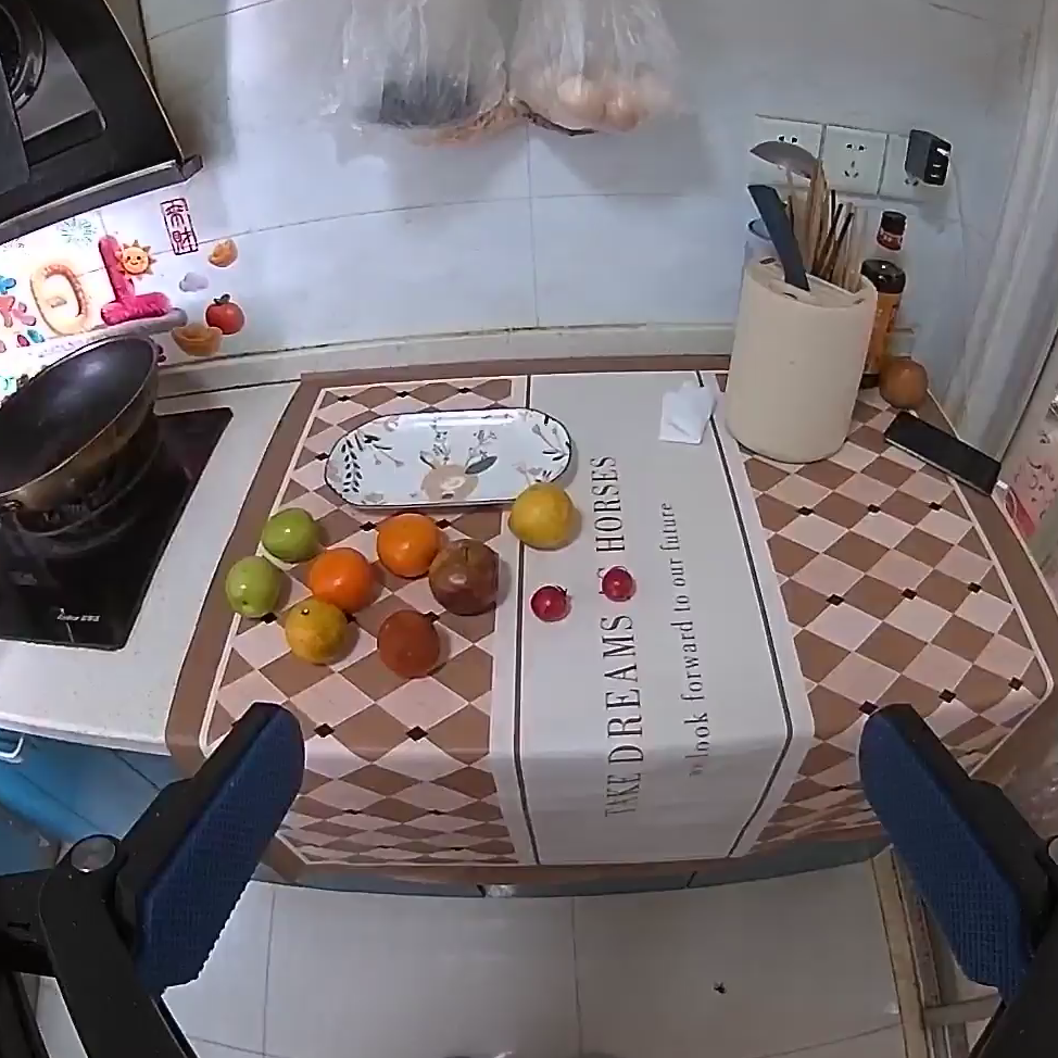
Q: Not the length, the width: how wide is the lemon at [545, 516]?
(A) 63 millimeters
(B) 30 millimeters
A: A
Q: how long is the deer-patterned plate actually, not in the image
(A) 138 millimeters
(B) 282 millimeters
A: B
Q: What's the camera's distance to the cream utensil holder?
(A) 648 millimeters
(B) 389 millimeters
A: A
Q: How far is the lemon at [545, 516] from where the picture was taken?
(A) 1012 millimeters
(B) 634 millimeters
A: B
Q: Checking: how far is the deer-patterned plate from my camera right now?
(A) 437 millimeters
(B) 756 millimeters
(C) 253 millimeters
(D) 1308 millimeters
A: B
